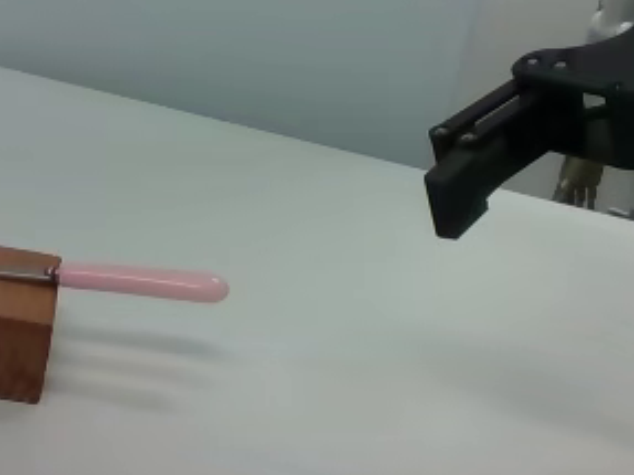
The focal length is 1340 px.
If I'm looking through this camera, how far away is the pink spoon near x=140, y=281, in cm? Number only.
=> 51.0
depth of point x=555, y=423
Report lengths in cm. Number only.
=> 54.2
Which is nearer in depth, point x=252, y=40 or point x=509, y=27?
=> point x=252, y=40
What's the distance to point x=275, y=438 from the camera position, in cm? Number only.
=> 47.8
Next, the distance between point x=252, y=40 and the pink spoon near x=140, y=281. Report lengths in cm. Number only.
=> 38.6
What distance is point x=204, y=423 from the camera at, in cm? Number only.
=> 47.6
Give me the direct distance from point x=14, y=356 to point x=275, y=438. Report lengths in cm. Number only.
=> 9.5
What's the camera depth reading for point x=14, y=356, in cm? Number only.
=> 45.5
